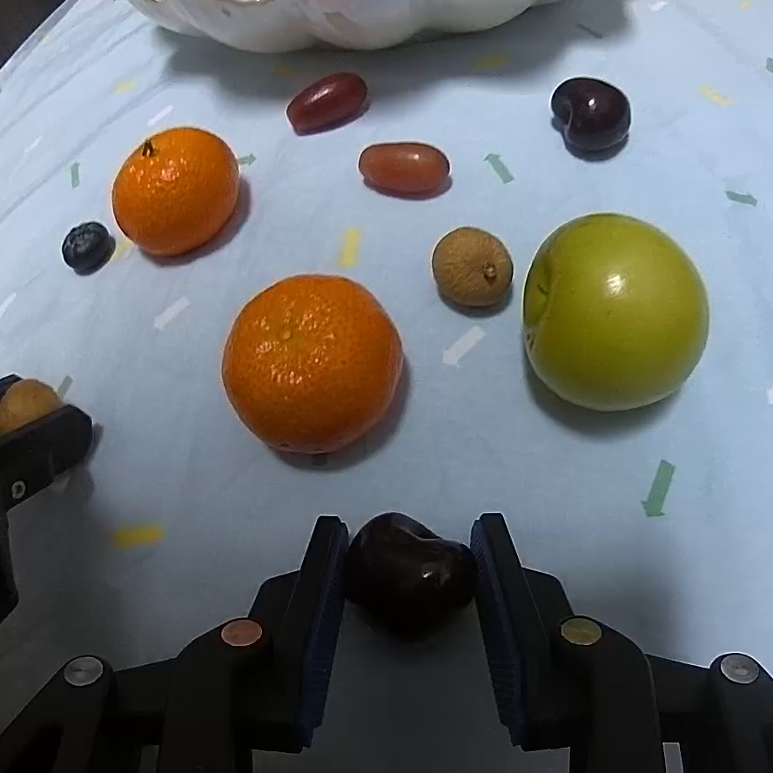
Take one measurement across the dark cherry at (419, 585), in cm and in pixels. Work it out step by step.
Actual span ≈ 2.7 cm
Edge pixels: (349, 548), (462, 608)
Span in the image = √((462 − 349)² + (608 − 548)²) = 128 px
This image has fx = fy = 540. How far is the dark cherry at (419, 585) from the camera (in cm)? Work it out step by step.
Depth = focal length × actual span / span in the image = 540 × 2.7 / 128 = 11.4 cm
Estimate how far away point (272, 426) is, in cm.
12.5
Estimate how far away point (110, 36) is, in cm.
26.0
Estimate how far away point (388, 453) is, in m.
0.143
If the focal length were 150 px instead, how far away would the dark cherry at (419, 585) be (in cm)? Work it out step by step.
Depth = focal length × actual span / span in the image = 150 × 2.7 / 128 = 3.2 cm
